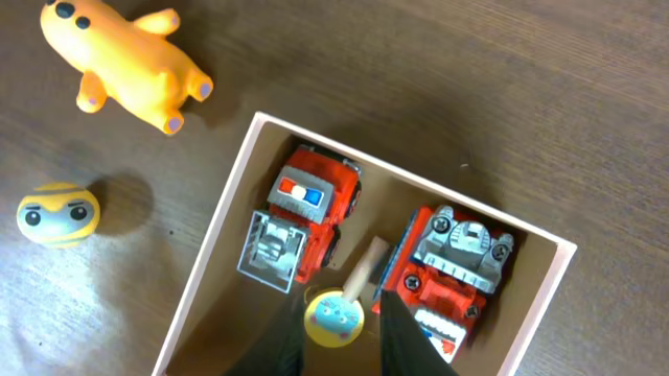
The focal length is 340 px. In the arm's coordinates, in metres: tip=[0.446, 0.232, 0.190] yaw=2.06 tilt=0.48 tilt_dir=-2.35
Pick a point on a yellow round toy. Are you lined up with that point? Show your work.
Yellow round toy: at (59, 209)
Going straight down, the gripper lands at: (367, 233)
Gap right in the image ≈ -0.259 m
Gap up in the image ≈ 0.019 m
Image right, in the arm's axes = (cos(yaw), sin(yaw)) = (cos(2.06), sin(2.06)) = (-0.470, 0.883)
Image up, in the arm's axes = (-sin(yaw), cos(yaw)) = (-0.883, -0.470)
Move = gap right × image right + gap up × image up = -0.259 × (-0.470, 0.883) + 0.019 × (-0.883, -0.470) = (0.105, -0.238) m
Goal = tip + move = (0.446, 0.232) + (0.105, -0.238) = (0.551, -0.006) m
Length of the move = √(0.105² + (-0.238)²) = 0.260 m
Lined up (within 0.02 m)? 0.260 ≥ 0.02, so no
